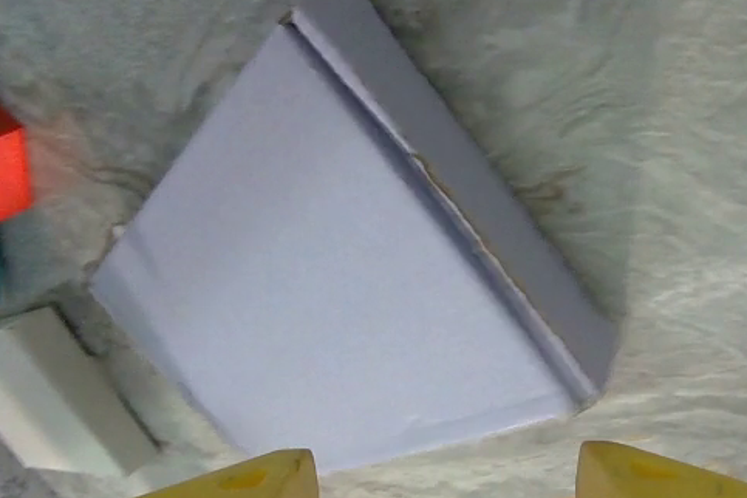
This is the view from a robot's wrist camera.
**depth from camera for the box @ (347, 277)**
~186 millimeters

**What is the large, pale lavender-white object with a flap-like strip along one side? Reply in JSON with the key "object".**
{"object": "cardboard box"}

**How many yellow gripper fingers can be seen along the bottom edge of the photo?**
There are two yellow gripper fingers.

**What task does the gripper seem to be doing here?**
It seems to be approaching the objects on the marbled surface, perhaps to pick one up, though nothing is held yet.

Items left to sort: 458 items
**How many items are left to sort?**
458 items

